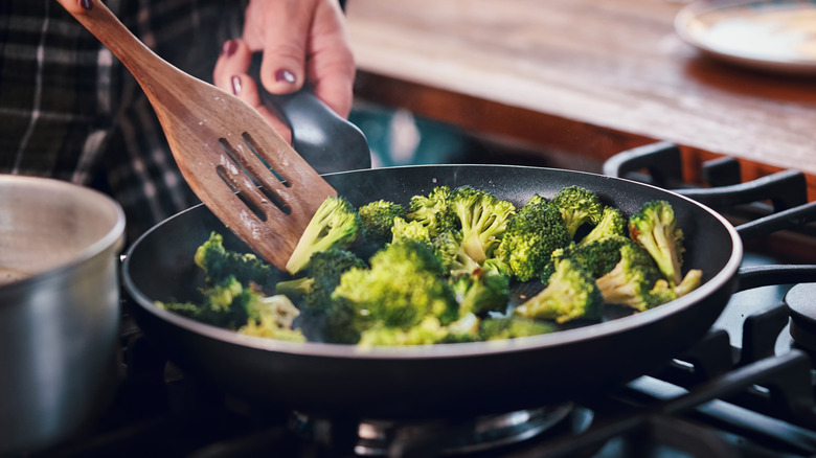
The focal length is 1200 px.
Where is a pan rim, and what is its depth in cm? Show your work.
Position in the image: (456, 348)
Edges: (146, 311), (737, 273)
Apparent size = sqrt((737 - 146)**2 + (311 - 273)**2) = 592 px
Actual size ~ 23.5 cm
Depth = focal length * actual size / apparent size = 1200 * 23.5 / 592 = 47.6 cm
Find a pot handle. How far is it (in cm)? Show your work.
Position in the image: (316, 129)
Edges: (249, 69), (370, 167)
Apparent size = sqrt((370 - 249)**2 + (167 - 69)**2) = 156 px
Actual size ~ 9.3 cm
Depth = focal length * actual size / apparent size = 1200 * 9.3 / 156 = 71.5 cm
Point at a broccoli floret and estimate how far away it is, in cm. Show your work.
Position in the image: (390, 293)
Edges: (326, 317), (442, 273)
Apparent size = sqrt((442 - 326)**2 + (317 - 273)**2) = 124 px
Actual size ~ 5.6 cm
Depth = focal length * actual size / apparent size = 1200 * 5.6 / 124 = 54.2 cm
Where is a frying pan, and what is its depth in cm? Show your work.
Position in the image: (445, 362)
Edges: (143, 328), (733, 291)
Apparent size = sqrt((733 - 143)**2 + (328 - 291)**2) = 591 px
Actual size ~ 24.1 cm
Depth = focal length * actual size / apparent size = 1200 * 24.1 / 591 = 48.9 cm
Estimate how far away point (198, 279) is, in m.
0.63
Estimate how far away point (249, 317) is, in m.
0.54
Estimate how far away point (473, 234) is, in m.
0.66
